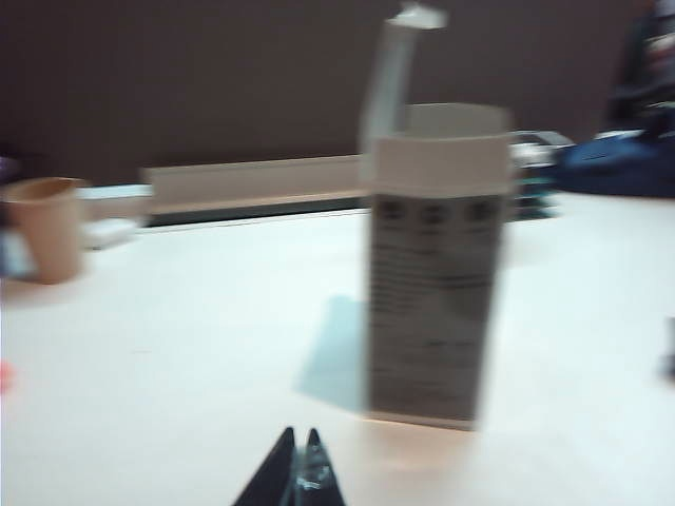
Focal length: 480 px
How much more must the gripper move forward for its fingers to be level with the mask box seen at 436,273? In millimetres, please.
Answer: 164 mm or so.
To center the gripper on the mask box seen at 436,273, go left or right?
Answer: From what I can see, right.
